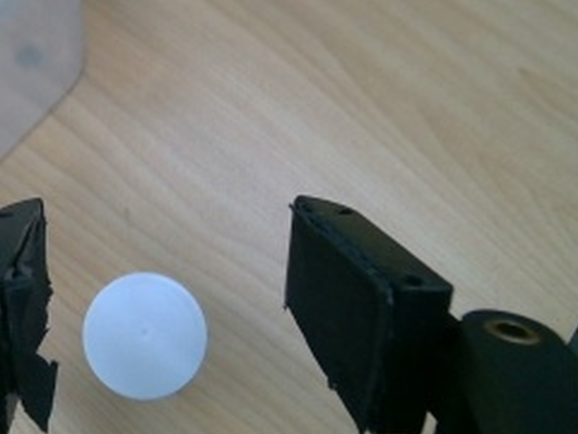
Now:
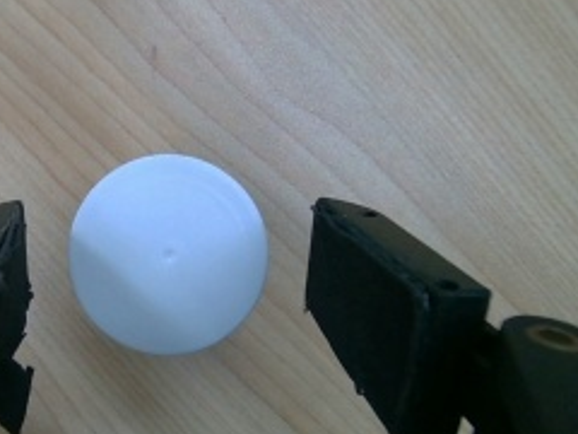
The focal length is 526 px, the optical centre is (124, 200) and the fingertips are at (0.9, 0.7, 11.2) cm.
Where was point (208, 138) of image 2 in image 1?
[170, 266]
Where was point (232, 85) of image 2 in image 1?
[181, 228]
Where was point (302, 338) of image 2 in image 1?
[259, 405]
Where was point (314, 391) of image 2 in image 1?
out of view
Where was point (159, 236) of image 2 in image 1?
[137, 321]
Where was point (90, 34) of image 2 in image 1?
[82, 205]
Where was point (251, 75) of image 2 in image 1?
[194, 221]
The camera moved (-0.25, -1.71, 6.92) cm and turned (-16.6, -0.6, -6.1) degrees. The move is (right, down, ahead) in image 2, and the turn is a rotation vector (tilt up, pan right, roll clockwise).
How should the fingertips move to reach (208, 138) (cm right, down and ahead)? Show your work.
Same point in image 1: (170, 266)
Lens distortion: small
With the camera's turn undone = (170, 266) rotated by (16.6, 0.6, 6.1) degrees = (177, 118)
Shift in x = 177 − 208 = -31 px
Pixels from centre = 177 − 124 = 53 px
Depth = (focal length × move right − pixels from centre × move ahead) ÷ shift = (526 × (-0.25) − 53 × 6.92) ÷ (-31) = (-131.5 − 366.76) ÷ (-31) = -498.26 ÷ (-31) = 16.1 cm
Right of the camera = (x − centre x) × depth ÷ focal length = (208 − 124) × 16.1 ÷ 526 = 2.6 cm
Down from the camera = (y − centre y) × depth ÷ focal length = (138 − 200) × 16.1 ÷ 526 = -1.9 cm
From the fingertips = (right, down, depth) − fingertips = (2.6, -1.9, 16.1) − (0.9, 0.7, 11.2) = (1.7, -2.6, 4.9) cm
Between the fingers? no
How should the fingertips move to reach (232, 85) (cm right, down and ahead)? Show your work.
Same point in image 1: (181, 228)
Lens distortion: small
With the camera's turn undone = (181, 228) rotated by (16.6, 0.6, 6.1) degrees = (193, 80)
Shift in x = 193 − 232 = -39 px
Pixels from centre = 193 − 124 = 69 px
Depth = (focal length × move right − pixels from centre × move ahead) ÷ shift = (526 × (-0.25) − 69 × 6.92) ÷ (-39) = (-131.5 − 477.48) ÷ (-39) = -608.98 ÷ (-39) = 15.6 cm
Right of the camera = (x − centre x) × depth ÷ focal length = (232 − 124) × 15.6 ÷ 526 = 3.2 cm
Down from the camera = (y − centre y) × depth ÷ focal length = (85 − 200) × 15.6 ÷ 526 = -3.4 cm
From the fingertips = (right, down, depth) − fingertips = (3.2, -3.4, 15.6) − (0.9, 0.7, 11.2) = (2.3, -4.1, 4.4) cm
Between the fingers? no
